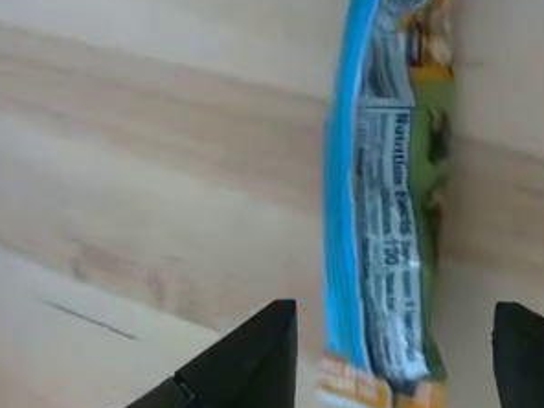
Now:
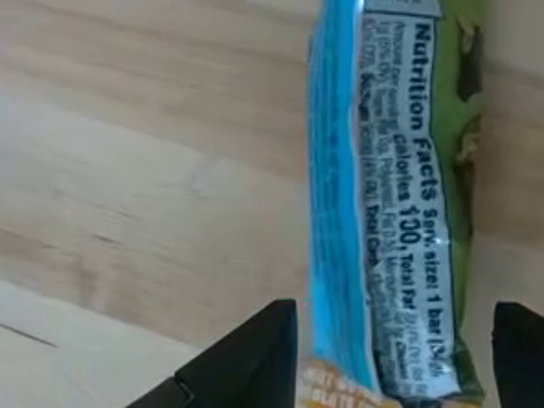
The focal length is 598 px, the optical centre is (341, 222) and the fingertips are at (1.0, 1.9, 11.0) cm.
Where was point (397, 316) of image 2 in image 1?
[383, 316]
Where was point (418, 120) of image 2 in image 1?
[398, 178]
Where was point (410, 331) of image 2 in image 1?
[392, 328]
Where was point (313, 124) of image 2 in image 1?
[326, 177]
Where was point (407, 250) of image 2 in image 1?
[389, 269]
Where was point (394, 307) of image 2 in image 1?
[381, 310]
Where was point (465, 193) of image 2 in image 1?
[433, 230]
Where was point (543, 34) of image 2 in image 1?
[496, 113]
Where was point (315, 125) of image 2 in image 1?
[327, 179]
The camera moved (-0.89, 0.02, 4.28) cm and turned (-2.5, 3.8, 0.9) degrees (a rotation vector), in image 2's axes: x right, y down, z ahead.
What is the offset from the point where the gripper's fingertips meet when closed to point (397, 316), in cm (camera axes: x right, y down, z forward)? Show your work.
Same point in image 1: (383, 316)
Lens distortion: small
Without the rotation = (383, 316) rotated by (2.5, -3.8, -0.9) degrees = (344, 289)
Disparity in x = 344 - 397 = -53 px
Pixels from centre = 344 - 341 = 3 px
Depth = (focal length × move right - pixels from centre × move ahead) / disparity = (598 × (-0.89) - 3 × 4.28) / (-53) = (-532.22 - 12.84) / (-53) = -545.06 / (-53) = 10.3 cm
Right of the camera = (x - centre x) × depth / focal length = (397 - 341) × 10.3 / 598 = 1.0 cm
Down from the camera = (y - centre y) × depth / focal length = (316 - 222) × 10.3 / 598 = 1.6 cm
Offset = (right, down, depth) - fingertips = (1.0, 1.6, 10.3) - (1.0, 1.9, 11.0) = (0.0, -0.3, -0.7) cm
Between the fingers? yes
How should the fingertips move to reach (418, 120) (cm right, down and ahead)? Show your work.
Same point in image 1: (398, 178)
Lens distortion: small
Without the rotation = (398, 178) rotated by (2.5, -3.8, -0.9) degrees = (357, 151)
Disparity in x = 357 - 418 = -61 px
Pixels from centre = 357 - 341 = 16 px
Depth = (focal length × move right - pixels from centre × move ahead) / disparity = (598 × (-0.89) - 16 × 4.28) / (-61) = (-532.22 - 68.48) / (-61) = -600.7 / (-61) = 9.8 cm
Right of the camera = (x - centre x) × depth / focal length = (418 - 341) × 9.8 / 598 = 1.3 cm
Down from the camera = (y - centre y) × depth / focal length = (120 - 222) × 9.8 / 598 = -1.7 cm
Offset = (right, down, depth) - fingertips = (1.3, -1.7, 9.8) - (1.0, 1.9, 11.0) = (0.3, -3.6, -1.2) cm
Between the fingers? no
